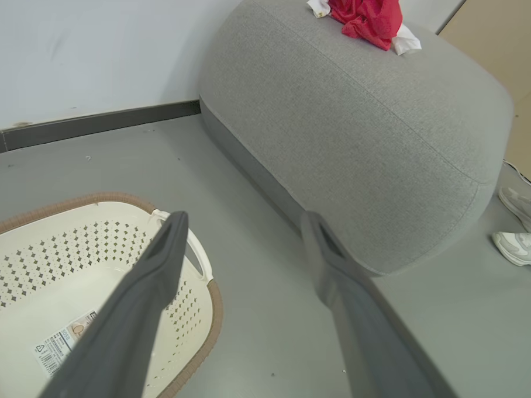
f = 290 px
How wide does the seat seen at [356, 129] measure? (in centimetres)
35.3 cm
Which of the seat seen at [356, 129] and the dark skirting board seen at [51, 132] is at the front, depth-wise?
The seat
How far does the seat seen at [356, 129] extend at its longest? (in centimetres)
53.4 cm
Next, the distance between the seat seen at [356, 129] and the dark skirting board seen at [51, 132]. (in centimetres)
53.1 cm
